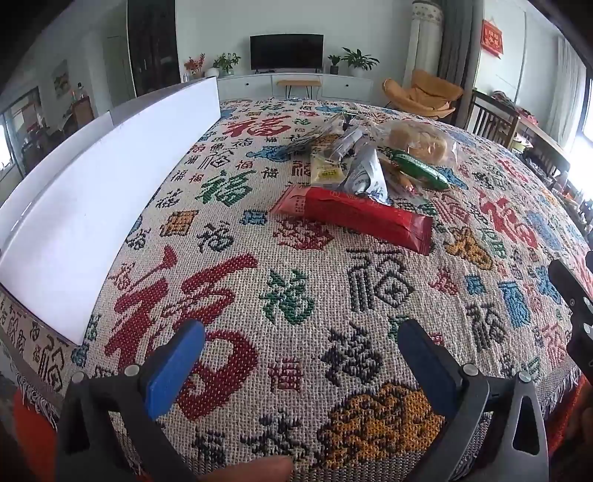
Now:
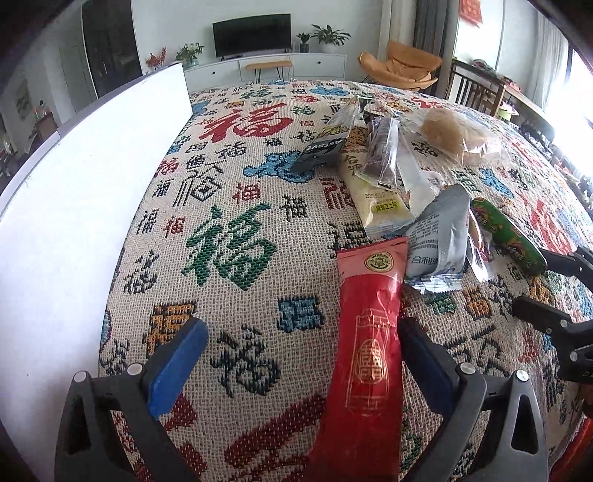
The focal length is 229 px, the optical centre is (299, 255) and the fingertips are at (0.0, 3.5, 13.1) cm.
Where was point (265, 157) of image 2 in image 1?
[263, 147]
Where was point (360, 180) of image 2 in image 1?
[315, 159]
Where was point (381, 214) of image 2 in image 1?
[325, 178]
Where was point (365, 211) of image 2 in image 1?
[314, 175]
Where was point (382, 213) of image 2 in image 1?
[326, 177]
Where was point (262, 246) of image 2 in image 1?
[244, 188]
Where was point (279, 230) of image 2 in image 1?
[256, 182]
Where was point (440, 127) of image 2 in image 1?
[398, 132]
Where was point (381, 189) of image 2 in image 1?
[328, 164]
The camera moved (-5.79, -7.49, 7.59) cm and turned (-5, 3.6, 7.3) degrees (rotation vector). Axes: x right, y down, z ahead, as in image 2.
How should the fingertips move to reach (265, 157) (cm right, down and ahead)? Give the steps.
Same point in image 1: (263, 147)
Lens distortion: too large to triangulate
Depth: about 20.2 cm
Right of the camera: about -3.2 cm
Down from the camera: about -9.3 cm
From the fingertips = (right, down, depth) - fingertips = (-3.2, -9.3, 20.2) - (0.0, 3.5, 13.1) = (-3.2, -12.8, 7.1) cm
Between the fingers? no
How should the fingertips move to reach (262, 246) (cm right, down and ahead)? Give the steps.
Same point in image 1: (244, 188)
Lens distortion: small
With the camera's turn undone = (244, 188) rotated by (5, -3.6, -7.3) degrees = (217, 173)
Parallax in y = 173 - 246 = -73 px
Pixels from centre = 173 - 255 = -82 px
Depth = (focal length * move down - pixels from centre * move ahead) / parallax = (229 * (-7.49) - (-82) * 7.59) / (-73) = (-1715.21 - (-622.38)) / (-73) = -1092.83 / (-73) = 15.0 cm
Right of the camera = (x - centre x) * depth / focal length = (262 - 299) * 15.0 / 229 = -2.4 cm
Down from the camera = (y - centre y) * depth / focal length = (246 - 255) * 15.0 / 229 = -0.6 cm
From the fingertips = (right, down, depth) - fingertips = (-2.4, -0.6, 15.0) - (0.0, 3.5, 13.1) = (-2.4, -4.1, 1.9) cm
Between the fingers? no
